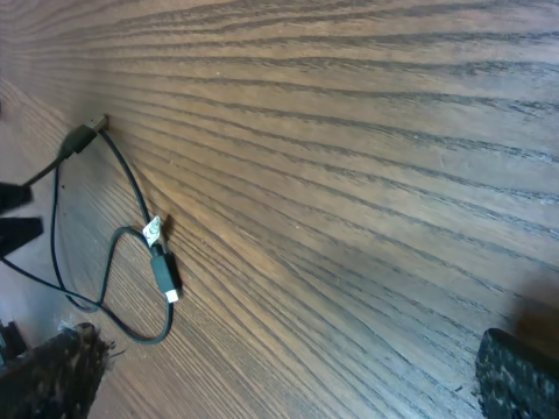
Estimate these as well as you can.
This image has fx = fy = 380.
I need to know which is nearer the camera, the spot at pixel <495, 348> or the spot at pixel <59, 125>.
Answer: spot at pixel <495, 348>
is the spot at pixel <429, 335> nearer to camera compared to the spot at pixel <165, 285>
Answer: yep
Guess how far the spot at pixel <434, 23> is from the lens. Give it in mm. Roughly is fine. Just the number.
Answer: 103
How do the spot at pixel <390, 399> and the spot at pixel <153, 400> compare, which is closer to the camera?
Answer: spot at pixel <390, 399>
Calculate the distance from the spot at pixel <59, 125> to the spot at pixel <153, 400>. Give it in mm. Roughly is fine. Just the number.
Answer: 234
